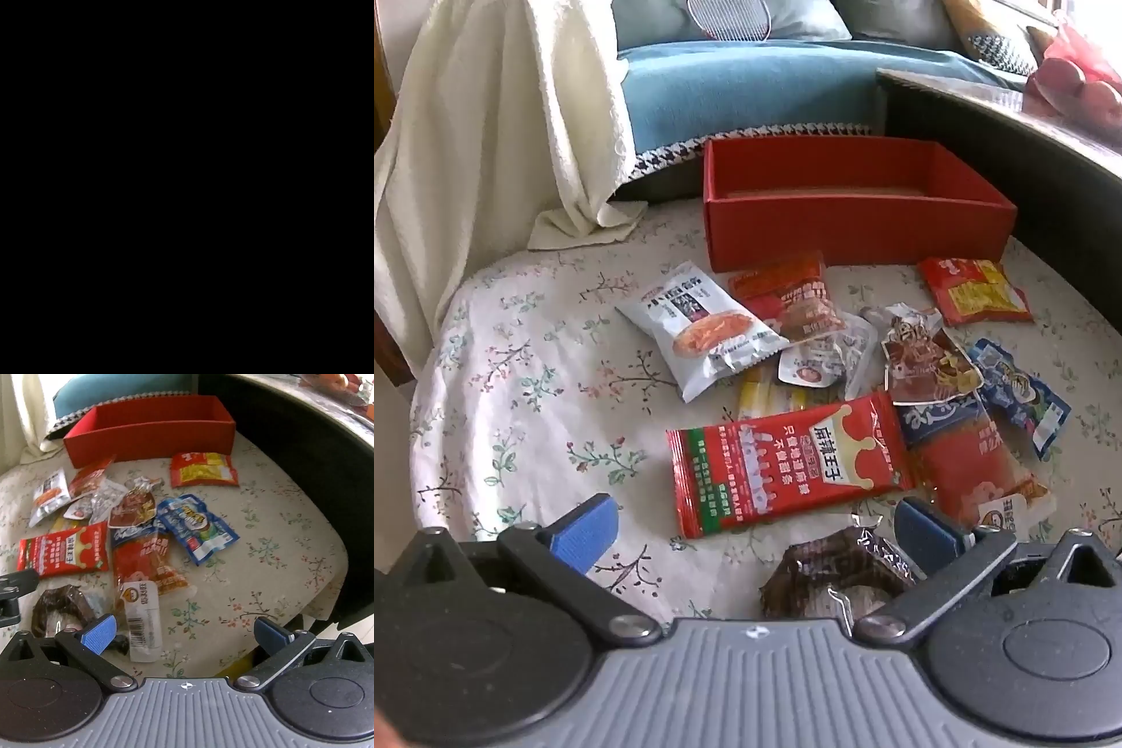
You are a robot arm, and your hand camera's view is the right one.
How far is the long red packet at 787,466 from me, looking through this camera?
22.8 cm.
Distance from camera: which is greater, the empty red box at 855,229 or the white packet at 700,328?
The empty red box.
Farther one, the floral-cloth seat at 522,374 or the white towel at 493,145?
The white towel.
